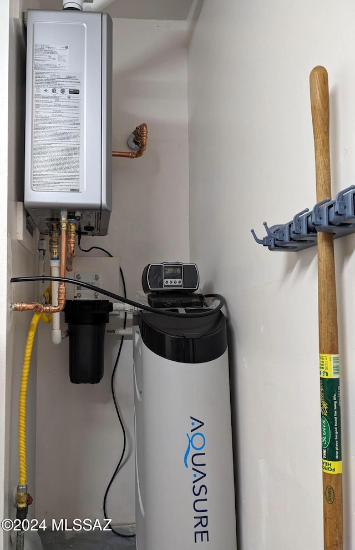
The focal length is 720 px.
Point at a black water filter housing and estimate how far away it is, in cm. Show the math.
Position in the image: (87, 338)
Opposite edges: (85, 383), (88, 299)
Span in the image = sqrt((88 - 85)^2 + (383 - 299)^2) = 84 px
True span: about 28.0 cm
Depth = focal length * true span / span in the image = 720 * 28.0 / 84 = 240.0 cm
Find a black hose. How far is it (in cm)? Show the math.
Position in the image: (131, 301)
Opposite edges: (11, 278), (218, 311)
Span in the image = sqrt((218 - 11)^2 + (311 - 278)^2) = 210 px
True span: about 59.7 cm
Depth = focal length * true span / span in the image = 720 * 59.7 / 210 = 204.7 cm
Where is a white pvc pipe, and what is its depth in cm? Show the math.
Position in the image: (55, 303)
Opposite edges: (54, 260), (56, 345)
Span in the image = sqrt((56 - 54)^2 + (345 - 260)^2) = 85 px
True span: about 27.3 cm
Depth = focal length * true span / span in the image = 720 * 27.3 / 85 = 231.2 cm
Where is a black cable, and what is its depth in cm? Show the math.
Position in the image: (113, 393)
Opposite edges: (107, 251), (120, 535)
Span in the image = sqrt((120 - 107)^2 + (535 - 251)^2) = 284 px
True span: about 103.0 cm
Depth = focal length * true span / span in the image = 720 * 103.0 / 284 = 261.1 cm
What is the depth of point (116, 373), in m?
2.643
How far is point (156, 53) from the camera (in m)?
2.801
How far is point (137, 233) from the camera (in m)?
2.721
